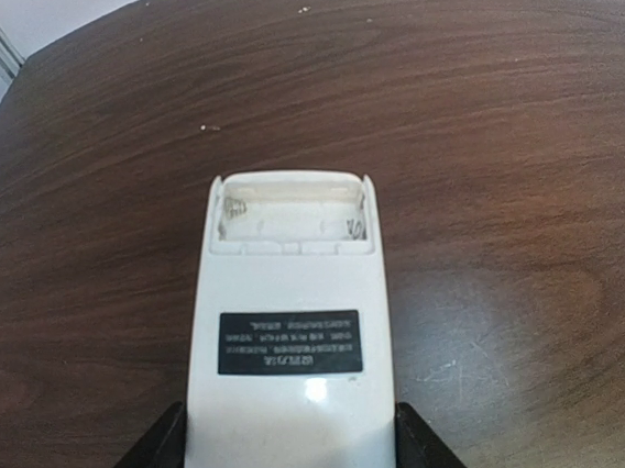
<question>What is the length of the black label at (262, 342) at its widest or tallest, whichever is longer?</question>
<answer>In the real world, the longest dimension of the black label at (262, 342) is about 0.036 m.</answer>
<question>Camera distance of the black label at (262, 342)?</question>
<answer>The black label at (262, 342) sits 0.092 m from the camera.</answer>
